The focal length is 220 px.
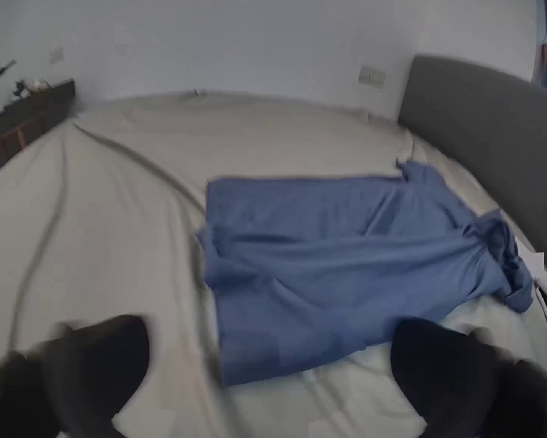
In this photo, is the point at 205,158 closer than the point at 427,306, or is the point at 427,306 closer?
the point at 427,306

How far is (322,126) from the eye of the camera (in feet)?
2.40

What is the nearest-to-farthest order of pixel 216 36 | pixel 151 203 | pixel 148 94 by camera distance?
1. pixel 151 203
2. pixel 216 36
3. pixel 148 94

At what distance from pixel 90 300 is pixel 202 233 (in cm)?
16.9

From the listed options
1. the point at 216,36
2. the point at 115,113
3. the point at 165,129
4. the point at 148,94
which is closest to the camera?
the point at 165,129

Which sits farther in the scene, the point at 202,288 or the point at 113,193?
the point at 113,193

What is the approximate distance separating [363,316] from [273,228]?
163mm

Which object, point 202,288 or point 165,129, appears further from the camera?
point 165,129

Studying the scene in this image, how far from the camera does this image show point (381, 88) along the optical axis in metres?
1.10

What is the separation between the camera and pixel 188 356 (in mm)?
164

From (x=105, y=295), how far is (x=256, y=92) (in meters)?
1.27

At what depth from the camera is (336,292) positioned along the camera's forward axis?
23.1 centimetres

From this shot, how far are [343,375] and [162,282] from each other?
0.706 feet

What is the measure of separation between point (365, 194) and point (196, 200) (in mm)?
314

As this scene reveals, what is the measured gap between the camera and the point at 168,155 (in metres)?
0.45

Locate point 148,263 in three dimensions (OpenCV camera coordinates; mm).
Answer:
(-153, 55, 233)

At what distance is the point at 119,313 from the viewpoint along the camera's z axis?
179mm

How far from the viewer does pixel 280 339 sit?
0.18 meters

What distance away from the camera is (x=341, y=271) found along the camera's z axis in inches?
9.99

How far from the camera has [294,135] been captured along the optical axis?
2.011 feet

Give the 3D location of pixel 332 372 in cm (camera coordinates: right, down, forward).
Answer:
(5.8, 15.0, 17.2)

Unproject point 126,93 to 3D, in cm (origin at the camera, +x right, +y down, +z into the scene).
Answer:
(-96.6, -82.0, 103.8)

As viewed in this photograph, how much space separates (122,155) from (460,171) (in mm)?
1143
